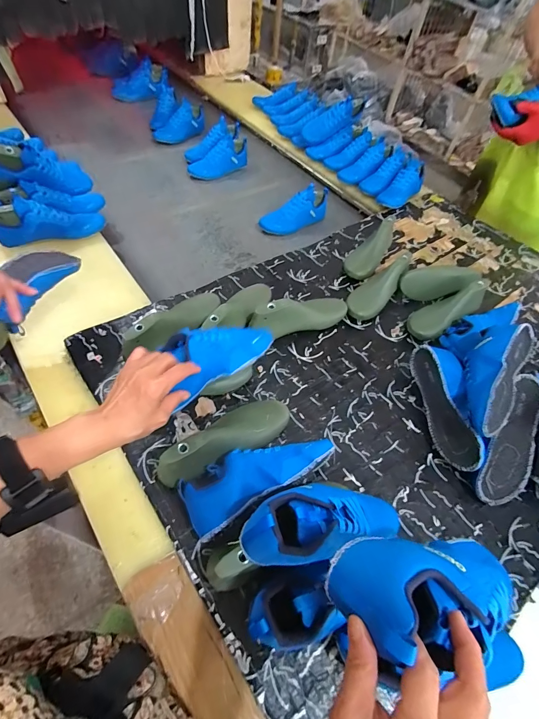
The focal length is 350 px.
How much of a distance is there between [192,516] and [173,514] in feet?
0.185

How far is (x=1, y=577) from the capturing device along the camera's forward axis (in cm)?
110.7

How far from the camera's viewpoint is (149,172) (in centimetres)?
122.2

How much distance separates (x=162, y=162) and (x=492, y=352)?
123.0cm

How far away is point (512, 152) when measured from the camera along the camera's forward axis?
105.0cm

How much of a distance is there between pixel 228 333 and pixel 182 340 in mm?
69

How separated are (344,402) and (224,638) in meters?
0.403

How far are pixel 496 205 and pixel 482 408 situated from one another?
0.900 metres

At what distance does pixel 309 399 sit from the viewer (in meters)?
0.656

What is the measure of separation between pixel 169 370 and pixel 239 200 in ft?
3.066

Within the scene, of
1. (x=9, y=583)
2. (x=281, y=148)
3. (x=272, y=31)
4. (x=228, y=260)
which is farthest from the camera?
(x=272, y=31)

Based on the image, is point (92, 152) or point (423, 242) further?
point (92, 152)

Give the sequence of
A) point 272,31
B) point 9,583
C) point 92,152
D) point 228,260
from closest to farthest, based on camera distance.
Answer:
point 228,260
point 9,583
point 92,152
point 272,31

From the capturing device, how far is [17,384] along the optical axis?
0.659m

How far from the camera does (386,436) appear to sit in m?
0.626

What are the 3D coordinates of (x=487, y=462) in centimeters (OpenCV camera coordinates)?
(35.4, 16.7, 56.4)

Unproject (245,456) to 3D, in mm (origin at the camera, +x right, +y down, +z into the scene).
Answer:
(-35, 141, 504)

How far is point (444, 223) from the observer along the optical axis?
3.549ft

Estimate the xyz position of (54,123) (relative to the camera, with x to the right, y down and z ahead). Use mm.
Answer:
(-864, -950, 1394)

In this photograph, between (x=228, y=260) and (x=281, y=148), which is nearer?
(x=228, y=260)

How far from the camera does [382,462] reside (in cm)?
59.5

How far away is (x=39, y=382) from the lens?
0.654 metres

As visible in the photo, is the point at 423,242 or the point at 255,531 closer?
the point at 255,531
